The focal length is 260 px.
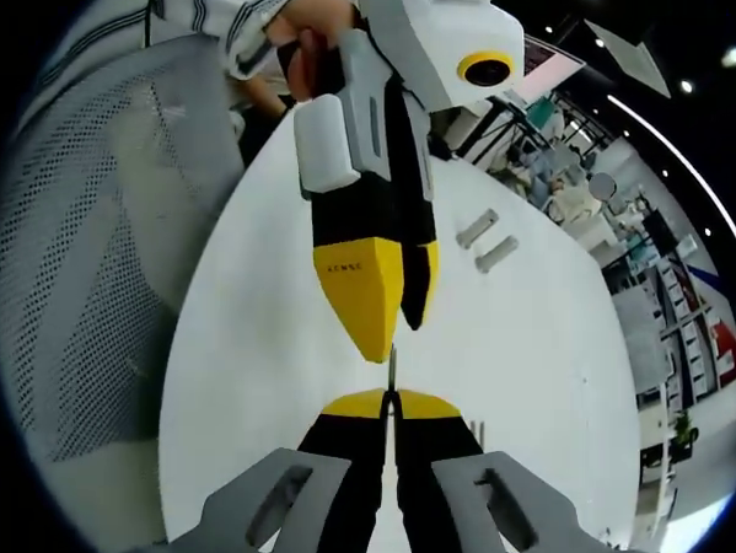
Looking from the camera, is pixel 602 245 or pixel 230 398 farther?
pixel 602 245

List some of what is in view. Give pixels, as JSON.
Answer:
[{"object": "cotter pin", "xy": [391, 365]}]

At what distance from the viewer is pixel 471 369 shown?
24.2cm

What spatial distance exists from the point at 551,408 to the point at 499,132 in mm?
1955

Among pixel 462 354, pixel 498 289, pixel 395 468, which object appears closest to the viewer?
pixel 395 468

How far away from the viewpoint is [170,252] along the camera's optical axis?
0.560 ft

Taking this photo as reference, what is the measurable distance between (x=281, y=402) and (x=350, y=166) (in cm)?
16.0

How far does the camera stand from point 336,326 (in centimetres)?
20.8

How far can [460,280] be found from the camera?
0.30 meters

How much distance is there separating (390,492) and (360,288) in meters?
0.18

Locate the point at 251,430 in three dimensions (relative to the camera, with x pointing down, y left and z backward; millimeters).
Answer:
(103, 80, -141)

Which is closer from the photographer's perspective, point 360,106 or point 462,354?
point 360,106

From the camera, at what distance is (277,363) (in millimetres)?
173

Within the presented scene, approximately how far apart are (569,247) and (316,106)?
0.84 meters

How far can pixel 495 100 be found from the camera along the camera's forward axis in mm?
451

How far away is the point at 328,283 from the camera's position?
0.08 m

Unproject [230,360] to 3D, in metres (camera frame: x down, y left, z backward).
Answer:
(0.059, 0.098, -0.159)

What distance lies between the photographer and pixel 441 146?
1.465 feet
